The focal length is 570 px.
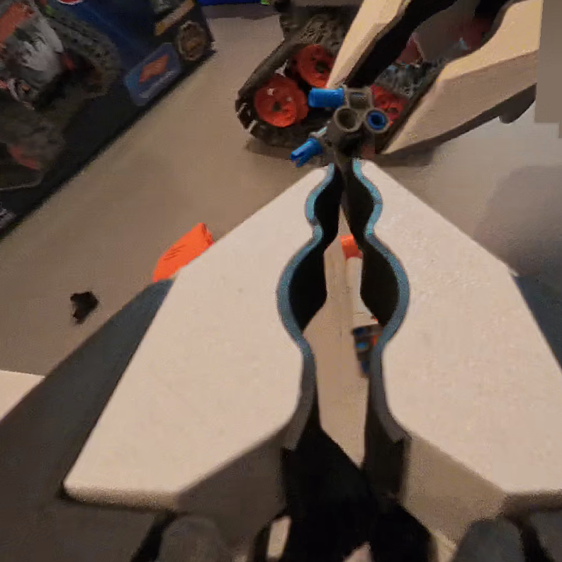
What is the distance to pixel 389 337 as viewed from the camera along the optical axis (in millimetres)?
85

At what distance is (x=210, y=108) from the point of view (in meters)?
0.429

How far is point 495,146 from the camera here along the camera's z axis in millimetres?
328

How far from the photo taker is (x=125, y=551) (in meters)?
0.063

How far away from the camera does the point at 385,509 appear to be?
224 millimetres

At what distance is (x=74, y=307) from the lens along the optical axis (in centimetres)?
33.5

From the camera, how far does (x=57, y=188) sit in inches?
16.23

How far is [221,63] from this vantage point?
469 millimetres

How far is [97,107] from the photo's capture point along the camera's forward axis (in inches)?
16.21
